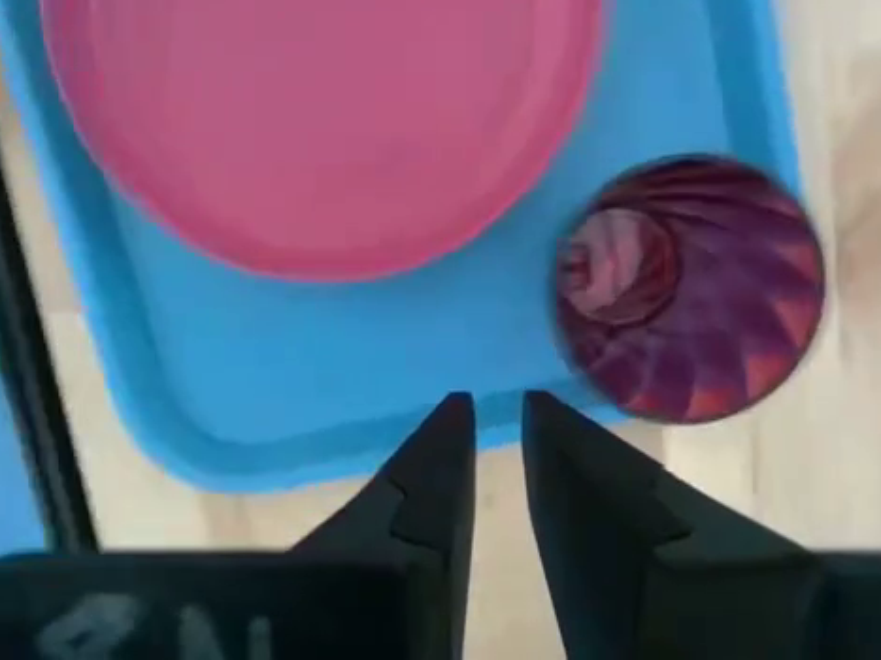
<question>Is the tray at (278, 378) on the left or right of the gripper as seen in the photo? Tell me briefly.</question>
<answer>Left, I think.</answer>
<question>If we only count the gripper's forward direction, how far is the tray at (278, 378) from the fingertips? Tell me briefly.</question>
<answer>Close to 0.196 m.</answer>
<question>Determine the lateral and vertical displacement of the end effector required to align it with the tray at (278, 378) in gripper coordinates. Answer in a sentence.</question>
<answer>Move the gripper 0.097 m to the left and 0.086 m down.</answer>
